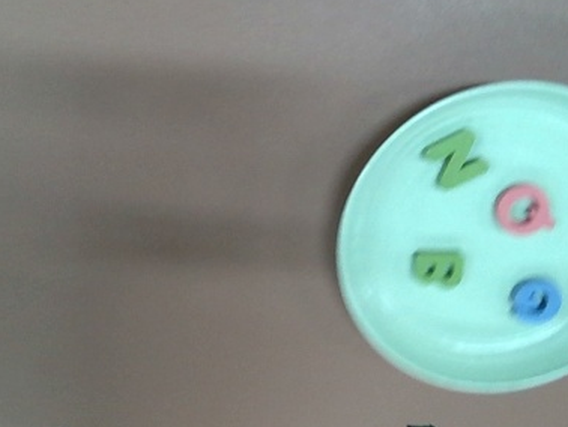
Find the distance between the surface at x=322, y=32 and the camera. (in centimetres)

approximately 34.2 centimeters

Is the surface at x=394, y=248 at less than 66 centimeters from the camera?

yep

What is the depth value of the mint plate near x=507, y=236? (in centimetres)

approximately 37.1 centimeters

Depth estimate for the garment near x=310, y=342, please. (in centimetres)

This photo doesn't show any garment.

